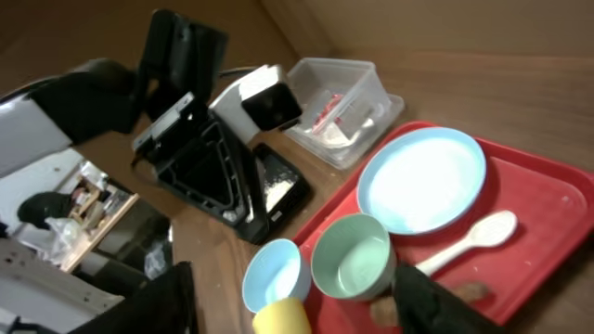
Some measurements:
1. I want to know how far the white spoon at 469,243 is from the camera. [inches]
Its depth is about 13.4 inches.
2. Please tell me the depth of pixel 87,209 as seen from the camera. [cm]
Approximately 180.4 centimetres.
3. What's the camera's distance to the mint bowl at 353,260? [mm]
Looks like 431 millimetres.
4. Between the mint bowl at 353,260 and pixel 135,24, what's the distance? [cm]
I'd say 77.6 centimetres.
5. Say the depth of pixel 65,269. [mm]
Approximately 1753 millimetres.
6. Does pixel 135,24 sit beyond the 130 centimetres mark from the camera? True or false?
false
